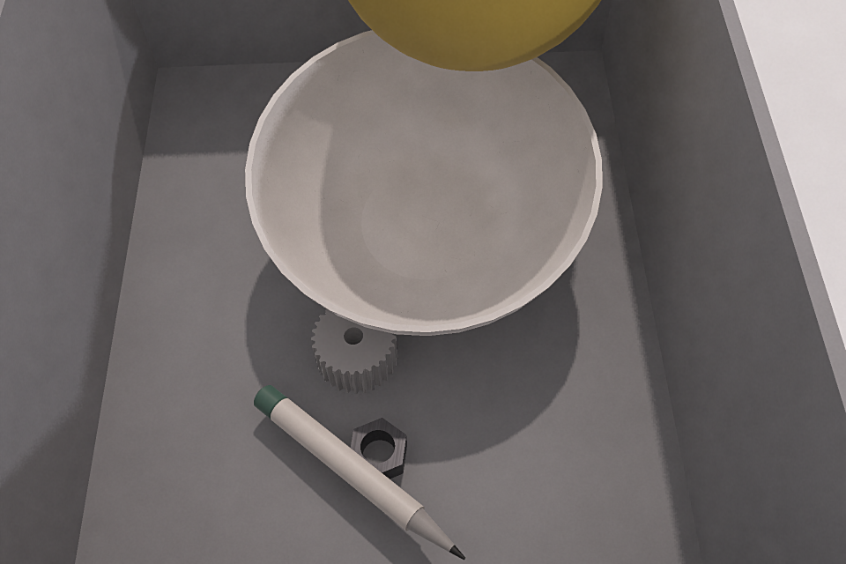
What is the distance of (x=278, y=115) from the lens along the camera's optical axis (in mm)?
440

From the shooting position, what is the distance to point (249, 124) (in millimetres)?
538

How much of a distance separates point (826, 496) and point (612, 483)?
0.153 metres

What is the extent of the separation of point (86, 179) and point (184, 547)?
0.612ft

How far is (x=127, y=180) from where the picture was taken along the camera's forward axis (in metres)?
0.495

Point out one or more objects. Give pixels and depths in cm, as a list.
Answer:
- nut (386, 434): 42.1 cm
- marker (352, 467): 39.6 cm

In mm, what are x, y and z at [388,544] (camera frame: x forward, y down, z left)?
(403, 122, 16)

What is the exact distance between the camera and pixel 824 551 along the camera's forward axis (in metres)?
0.273

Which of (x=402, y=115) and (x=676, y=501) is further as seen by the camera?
(x=402, y=115)

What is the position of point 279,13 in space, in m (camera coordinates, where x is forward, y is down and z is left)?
(0.530, -0.164, 0.087)

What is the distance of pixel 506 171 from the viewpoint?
1.561 feet

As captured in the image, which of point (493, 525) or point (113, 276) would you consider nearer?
point (493, 525)

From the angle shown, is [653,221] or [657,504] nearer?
[657,504]

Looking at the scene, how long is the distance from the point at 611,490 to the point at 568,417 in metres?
0.041

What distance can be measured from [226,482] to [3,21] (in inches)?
8.91

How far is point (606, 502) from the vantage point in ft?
1.350

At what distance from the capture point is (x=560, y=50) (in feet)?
1.851

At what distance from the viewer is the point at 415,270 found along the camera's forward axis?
461 mm
